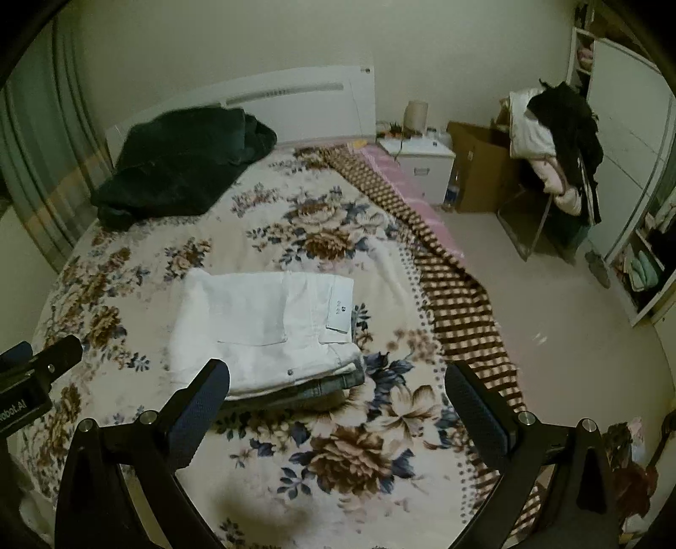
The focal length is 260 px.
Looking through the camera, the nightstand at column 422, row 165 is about 53.5 in away.
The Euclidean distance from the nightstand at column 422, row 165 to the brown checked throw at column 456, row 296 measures 42.4 in.
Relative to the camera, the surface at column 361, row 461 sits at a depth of 15.6 in.
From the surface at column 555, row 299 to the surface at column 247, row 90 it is 88.0 in.
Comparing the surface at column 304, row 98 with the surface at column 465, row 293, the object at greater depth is the surface at column 304, row 98.
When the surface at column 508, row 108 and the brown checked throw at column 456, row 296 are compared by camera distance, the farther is the surface at column 508, row 108.
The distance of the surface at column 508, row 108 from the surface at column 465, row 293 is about 57.2 in.
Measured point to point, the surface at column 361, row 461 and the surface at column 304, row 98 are 63.8 in apart.
